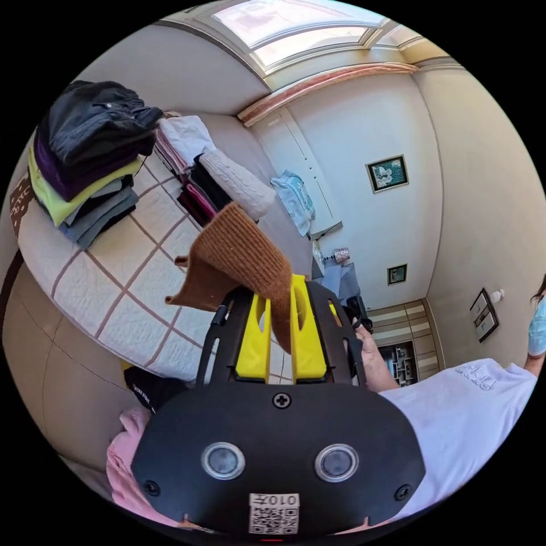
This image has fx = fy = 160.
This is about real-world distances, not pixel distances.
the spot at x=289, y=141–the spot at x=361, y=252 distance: 7.5 ft
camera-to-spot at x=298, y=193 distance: 5.8 ft
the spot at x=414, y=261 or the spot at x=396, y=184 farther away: The spot at x=414, y=261
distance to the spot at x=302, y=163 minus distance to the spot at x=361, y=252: -3.3 ft
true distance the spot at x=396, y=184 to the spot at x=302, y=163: 4.9 ft
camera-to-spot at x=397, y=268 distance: 9.5 ft
